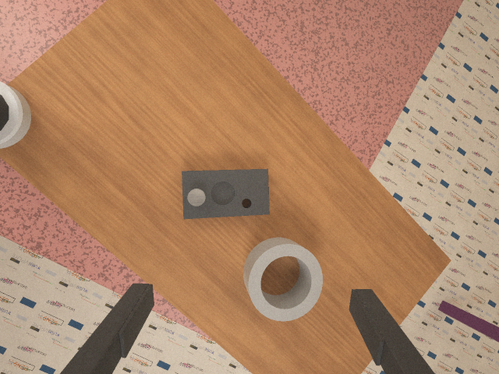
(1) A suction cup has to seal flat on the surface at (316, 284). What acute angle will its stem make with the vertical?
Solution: Approximately 0°.
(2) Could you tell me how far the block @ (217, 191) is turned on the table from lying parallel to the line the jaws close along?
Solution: Approximately 3°.
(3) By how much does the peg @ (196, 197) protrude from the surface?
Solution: Approximately 1 cm.
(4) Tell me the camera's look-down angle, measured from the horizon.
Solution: Approximately 80°.
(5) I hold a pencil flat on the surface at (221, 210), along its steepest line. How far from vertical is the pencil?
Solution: Approximately 90°.
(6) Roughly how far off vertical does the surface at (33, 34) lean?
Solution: Approximately 90°.
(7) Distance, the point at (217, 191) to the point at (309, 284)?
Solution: Approximately 19 cm.
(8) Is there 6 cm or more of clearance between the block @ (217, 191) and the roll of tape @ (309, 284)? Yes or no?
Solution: No.
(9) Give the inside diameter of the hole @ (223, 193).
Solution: Approximately 3 cm.
